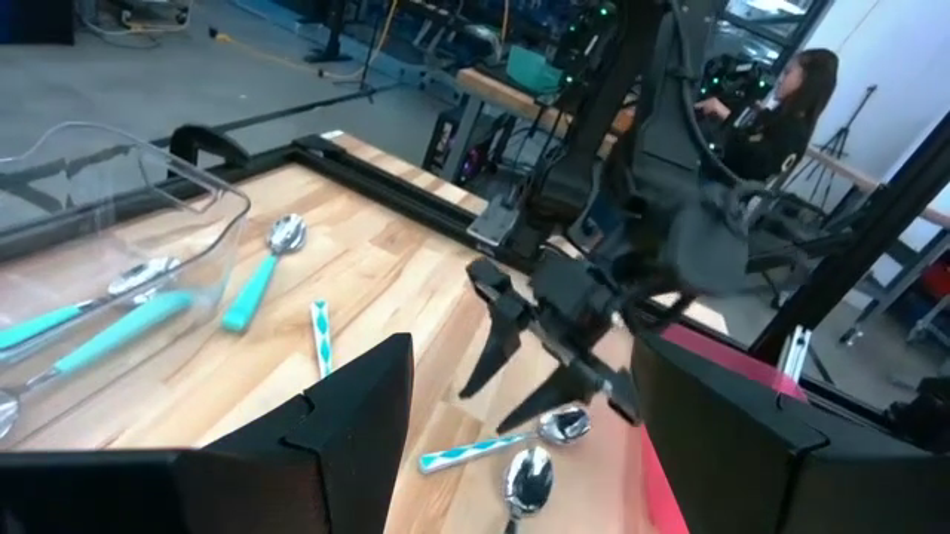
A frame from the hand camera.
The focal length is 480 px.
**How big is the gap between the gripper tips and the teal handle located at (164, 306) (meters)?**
0.387

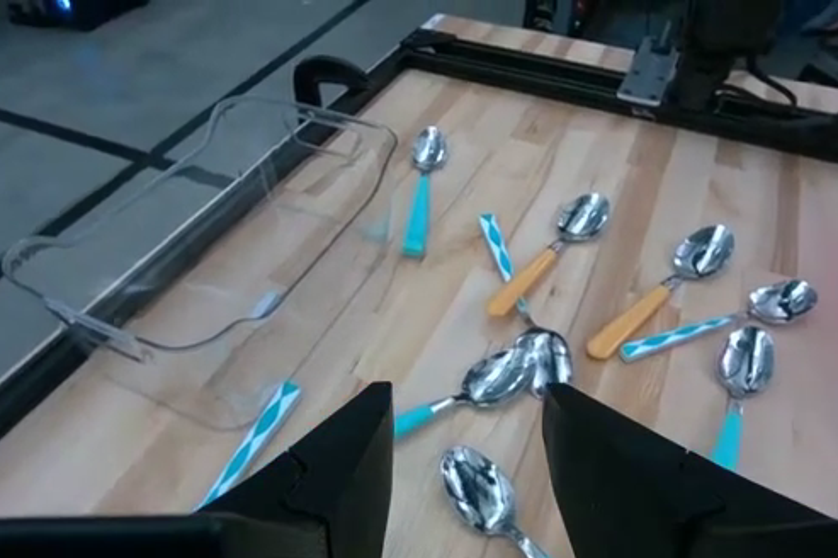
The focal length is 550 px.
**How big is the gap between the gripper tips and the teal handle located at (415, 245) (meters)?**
0.389

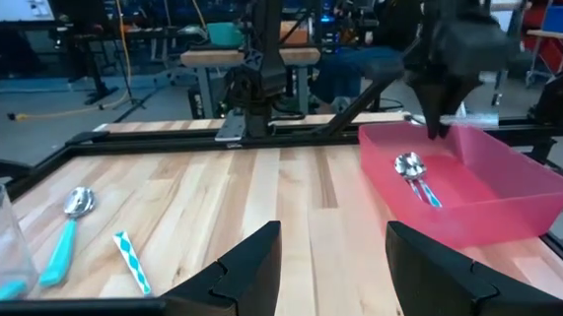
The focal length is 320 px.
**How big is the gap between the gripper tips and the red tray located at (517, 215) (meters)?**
0.335

